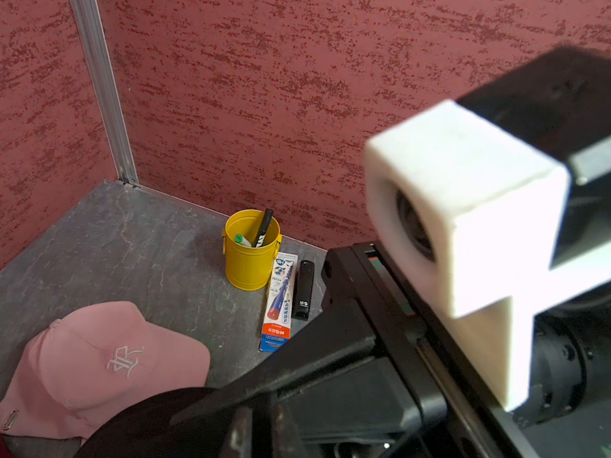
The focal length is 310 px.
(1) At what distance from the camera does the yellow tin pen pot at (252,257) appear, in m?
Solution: ~0.527 m
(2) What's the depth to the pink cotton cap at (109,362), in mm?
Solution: ~391 mm
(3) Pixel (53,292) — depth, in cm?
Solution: ~49.5 cm
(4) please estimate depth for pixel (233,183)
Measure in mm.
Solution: ~717 mm
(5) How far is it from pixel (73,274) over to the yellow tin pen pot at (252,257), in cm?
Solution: ~34.3 cm
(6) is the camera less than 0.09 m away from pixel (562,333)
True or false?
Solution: false
